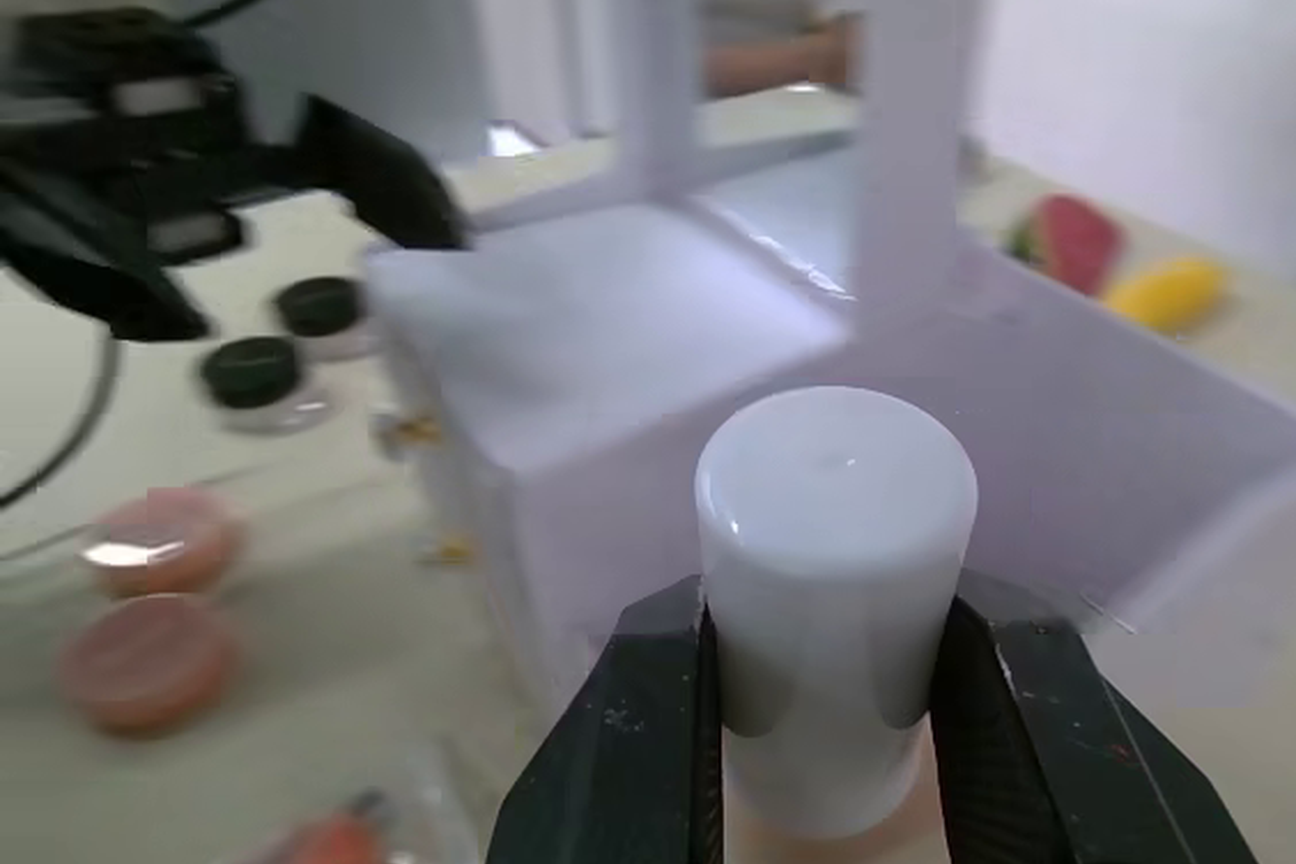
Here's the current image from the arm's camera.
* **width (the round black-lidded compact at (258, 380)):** 0.047 m
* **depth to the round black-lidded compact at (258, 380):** 0.448 m
